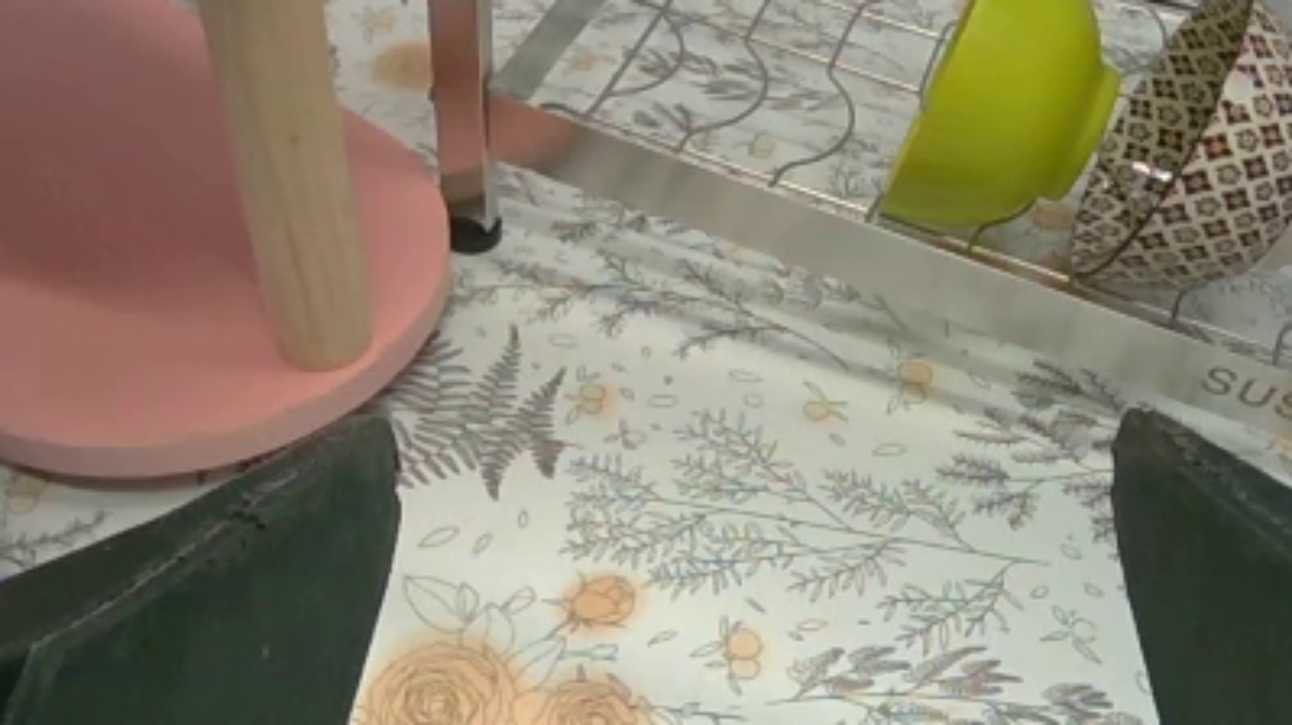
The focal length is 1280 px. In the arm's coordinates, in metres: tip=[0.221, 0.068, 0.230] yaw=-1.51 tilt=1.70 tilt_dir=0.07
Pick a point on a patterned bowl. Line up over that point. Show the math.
Patterned bowl: pixel (1212, 153)
Going straight down, the gripper lands: below the image
Gap right in the image ≈ 0.151 m
Gap up in the image ≈ 0.225 m
Image right, in the arm's axes = (cos(yaw), sin(yaw)) = (cos(-1.51), sin(-1.51)) = (0.061, -0.998)
Image up, in the arm's axes = (-sin(yaw), cos(yaw)) = (0.998, 0.061)
Move = gap right · image right + gap up · image up = 0.151 · (0.061, -0.998) + 0.225 · (0.998, 0.061) = (0.234, -0.137) m
New position = tip + move = (0.221, 0.068) + (0.234, -0.137) = (0.455, -0.069) m
Length of the move = √(0.234² + (-0.137)²) = 0.271 m
Already lined up (within 0.02 m)? 0.271 ≥ 0.02, so no
